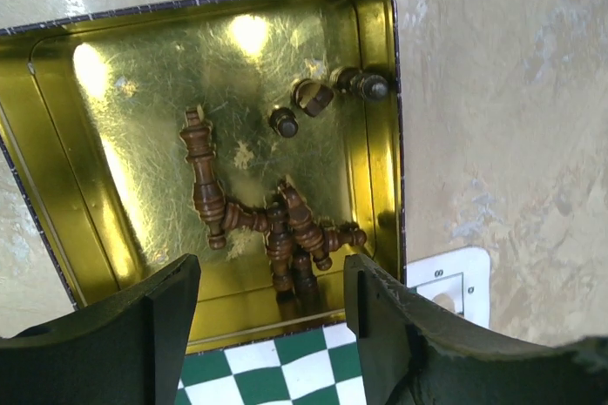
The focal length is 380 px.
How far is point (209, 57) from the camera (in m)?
0.197
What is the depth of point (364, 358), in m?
0.111
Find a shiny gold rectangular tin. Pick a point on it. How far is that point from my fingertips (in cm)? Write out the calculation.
Where the fingertips would meet: pixel (275, 263), depth ≈ 14.8 cm
Shiny gold rectangular tin: pixel (88, 80), depth ≈ 19.2 cm
Ahead = object depth - fingertip depth = 19.2 - 14.8 = 4.4 cm
Right of the fingertips ≈ -9.9 cm
Down from the fingertips ≈ -8.6 cm
Total distance = √(ahead² + right² + down²) = √(4.4² + (-9.9)² + (-8.6)²) = 13.8 cm
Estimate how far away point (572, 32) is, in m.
0.227
